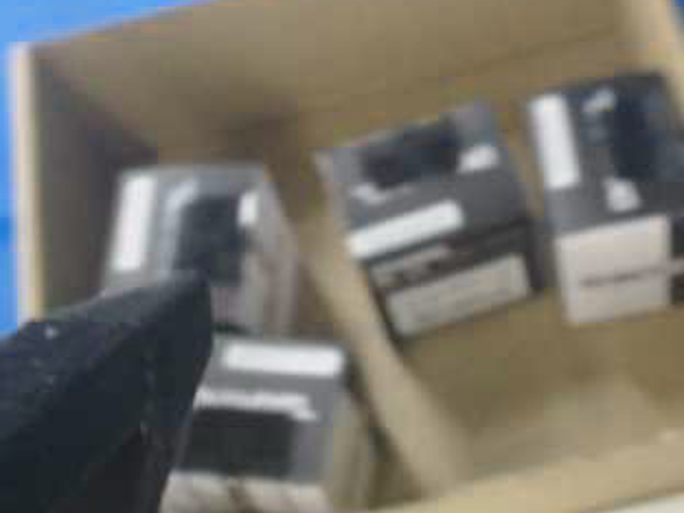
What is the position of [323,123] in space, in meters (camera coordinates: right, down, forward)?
(-0.007, -0.050, 0.538)

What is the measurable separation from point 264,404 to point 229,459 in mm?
19

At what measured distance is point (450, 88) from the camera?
0.534 meters

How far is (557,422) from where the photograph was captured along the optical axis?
453 mm

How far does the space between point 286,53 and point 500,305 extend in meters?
0.122

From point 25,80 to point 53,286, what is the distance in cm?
7.9

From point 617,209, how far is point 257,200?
0.380 ft

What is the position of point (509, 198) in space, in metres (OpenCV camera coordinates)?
(0.052, -0.018, 0.438)

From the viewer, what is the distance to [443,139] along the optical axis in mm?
456

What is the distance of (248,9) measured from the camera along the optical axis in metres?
0.497

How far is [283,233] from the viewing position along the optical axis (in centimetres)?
48.9

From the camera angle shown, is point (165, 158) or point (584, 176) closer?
point (584, 176)

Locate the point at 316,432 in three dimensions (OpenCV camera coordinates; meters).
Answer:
(-0.007, 0.051, 0.409)

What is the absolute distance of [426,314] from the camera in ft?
1.535

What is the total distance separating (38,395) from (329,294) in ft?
1.271

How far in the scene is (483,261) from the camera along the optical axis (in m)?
0.451

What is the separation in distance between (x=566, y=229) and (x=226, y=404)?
0.374 feet

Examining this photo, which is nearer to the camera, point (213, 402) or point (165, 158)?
point (213, 402)

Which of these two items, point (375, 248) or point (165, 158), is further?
point (165, 158)

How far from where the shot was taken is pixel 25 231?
0.450 m

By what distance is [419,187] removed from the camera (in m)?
0.448
